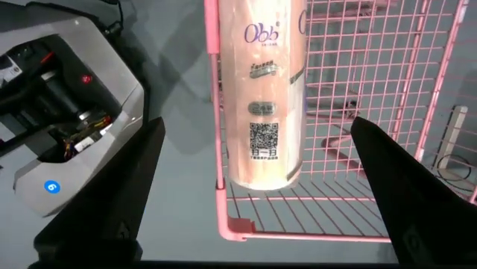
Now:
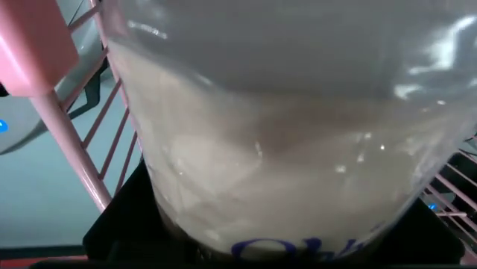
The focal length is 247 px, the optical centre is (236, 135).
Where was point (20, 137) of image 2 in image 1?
[70, 196]
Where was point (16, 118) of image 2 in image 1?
[71, 179]
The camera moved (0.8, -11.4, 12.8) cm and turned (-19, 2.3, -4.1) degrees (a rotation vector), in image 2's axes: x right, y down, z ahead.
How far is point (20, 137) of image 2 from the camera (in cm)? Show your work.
In image 1: (70, 196)
Lens distortion: small
With the camera's turn undone = (70, 196) rotated by (19, -2.3, 4.1) degrees = (57, 101)
Disparity in x = 57 − 20 = 37 px
Pixels from centre = 57 − 236 = -179 px
Depth = (focal length × move right − pixels from centre × move ahead) ÷ disparity = (247 × 0.8 − (-179) × 12.8) ÷ 37 = (197.6 − (-2291.2)) ÷ 37 = 2488.8 ÷ 37 = 67.3 cm
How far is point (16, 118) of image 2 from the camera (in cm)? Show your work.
In image 1: (71, 179)
Lens distortion: small
With the camera's turn undone = (71, 179) rotated by (19, -2.3, 4.1) degrees = (56, 84)
Disparity in x = 56 − 16 = 40 px
Pixels from centre = 56 − 236 = -180 px
Depth = (focal length × move right − pixels from centre × move ahead) ÷ disparity = (247 × 0.8 − (-180) × 12.8) ÷ 40 = (197.6 − (-2304)) ÷ 40 = 2501.6 ÷ 40 = 62.5 cm
